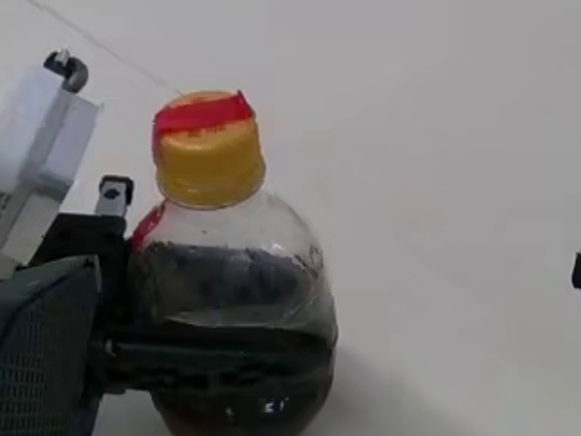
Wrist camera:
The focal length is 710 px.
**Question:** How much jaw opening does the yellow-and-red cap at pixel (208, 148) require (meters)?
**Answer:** 0.030 m

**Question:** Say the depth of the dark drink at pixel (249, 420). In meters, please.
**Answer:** 0.239 m

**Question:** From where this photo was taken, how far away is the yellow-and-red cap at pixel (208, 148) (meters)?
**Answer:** 0.194 m

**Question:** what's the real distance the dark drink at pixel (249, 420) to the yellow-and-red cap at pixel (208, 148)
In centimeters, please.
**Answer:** 9.9 cm

